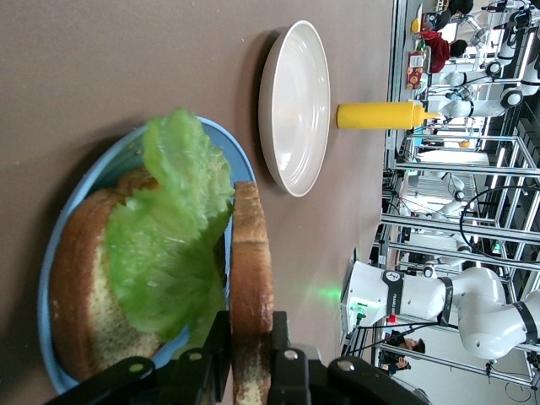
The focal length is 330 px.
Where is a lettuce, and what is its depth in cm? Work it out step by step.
Pixel: (162, 236)
Opposite edges: (160, 336), (177, 111)
Size in the image = √((177 − 160)² + (336 − 111)²) = 226 px
Physical size ≈ 11.8 cm
Distance from the camera = focal length × physical size ÷ size in the image = 330 × 11.8 ÷ 226 = 17.2 cm
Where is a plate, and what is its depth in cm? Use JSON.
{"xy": [122, 158], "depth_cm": 17.5}
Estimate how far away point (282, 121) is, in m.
0.386
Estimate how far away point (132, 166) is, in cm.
18.5
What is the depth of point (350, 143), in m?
0.771
